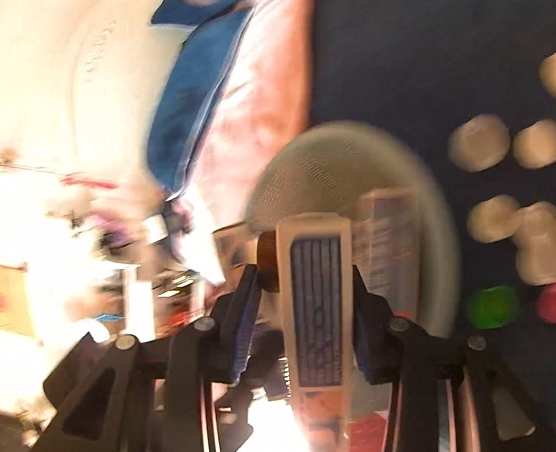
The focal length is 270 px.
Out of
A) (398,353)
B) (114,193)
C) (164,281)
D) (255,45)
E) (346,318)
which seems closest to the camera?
(398,353)

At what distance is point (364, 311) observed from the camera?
3.52 inches

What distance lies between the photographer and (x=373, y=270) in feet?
0.572

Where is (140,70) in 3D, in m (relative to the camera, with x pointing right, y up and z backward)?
(-0.582, 0.625, -0.853)

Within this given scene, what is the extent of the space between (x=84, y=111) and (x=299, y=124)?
961 mm

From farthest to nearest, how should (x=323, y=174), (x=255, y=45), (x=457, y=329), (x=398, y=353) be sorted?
1. (x=255, y=45)
2. (x=323, y=174)
3. (x=457, y=329)
4. (x=398, y=353)

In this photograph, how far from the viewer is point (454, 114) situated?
0.177 meters

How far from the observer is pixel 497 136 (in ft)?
0.461

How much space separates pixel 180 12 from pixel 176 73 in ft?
0.820

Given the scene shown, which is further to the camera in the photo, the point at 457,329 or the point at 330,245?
the point at 457,329

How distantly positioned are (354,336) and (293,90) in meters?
0.387

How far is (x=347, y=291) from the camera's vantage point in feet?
0.298

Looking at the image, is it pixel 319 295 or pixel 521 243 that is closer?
pixel 319 295

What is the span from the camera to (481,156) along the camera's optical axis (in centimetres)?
15.3

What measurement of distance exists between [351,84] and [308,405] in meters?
0.329

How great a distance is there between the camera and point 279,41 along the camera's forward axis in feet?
1.497

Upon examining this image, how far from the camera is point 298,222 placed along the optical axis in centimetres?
9.3

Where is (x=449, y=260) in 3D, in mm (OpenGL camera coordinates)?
(91, -20, -121)

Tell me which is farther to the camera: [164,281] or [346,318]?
[164,281]

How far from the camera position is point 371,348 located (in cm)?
7.4

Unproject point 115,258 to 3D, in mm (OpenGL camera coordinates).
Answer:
(-677, -141, -955)

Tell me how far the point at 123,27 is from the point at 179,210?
33.59 inches

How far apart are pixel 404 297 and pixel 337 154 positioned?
132 millimetres
